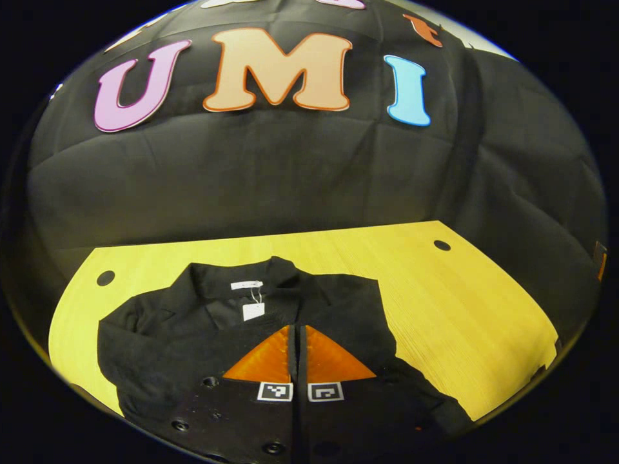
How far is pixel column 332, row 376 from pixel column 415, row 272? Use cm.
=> 37.8 cm
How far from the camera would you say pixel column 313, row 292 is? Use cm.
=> 30.4 cm
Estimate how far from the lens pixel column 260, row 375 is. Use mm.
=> 75 mm
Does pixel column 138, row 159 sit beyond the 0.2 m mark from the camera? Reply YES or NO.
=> YES
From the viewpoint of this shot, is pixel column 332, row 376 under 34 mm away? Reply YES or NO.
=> NO
